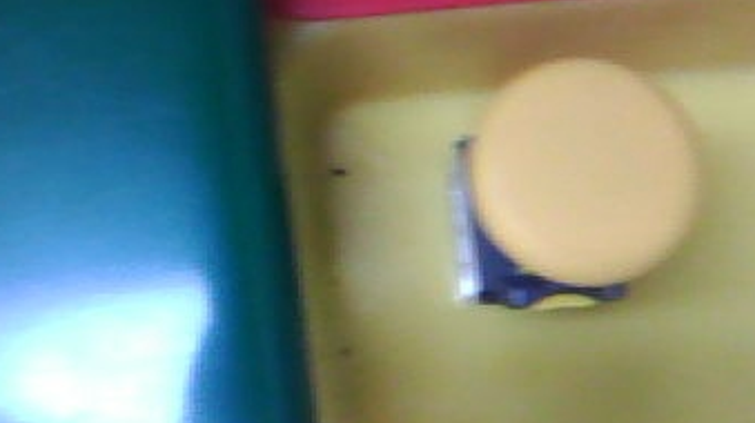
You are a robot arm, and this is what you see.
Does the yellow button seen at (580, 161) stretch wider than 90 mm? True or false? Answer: false
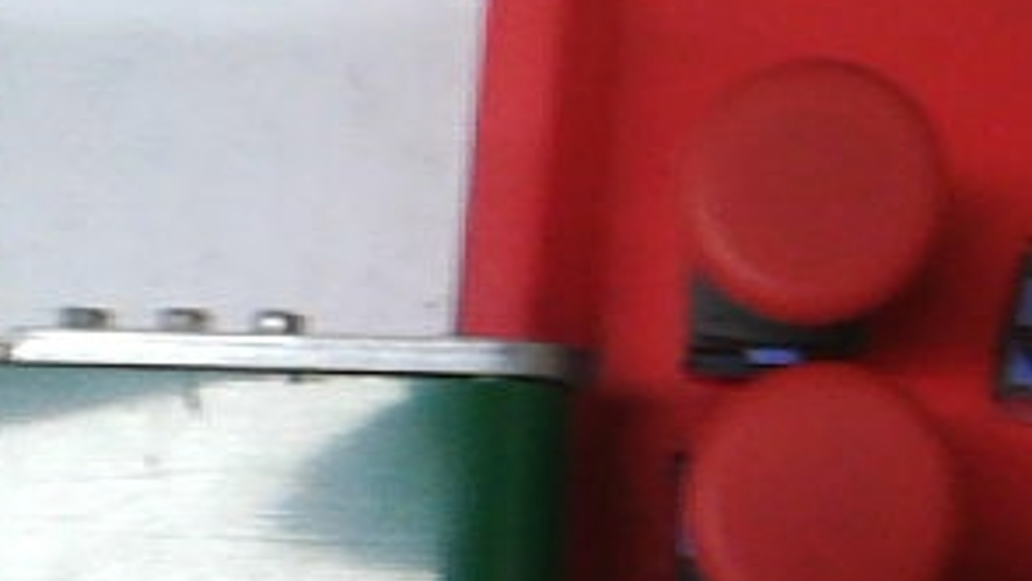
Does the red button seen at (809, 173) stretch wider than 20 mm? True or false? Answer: true
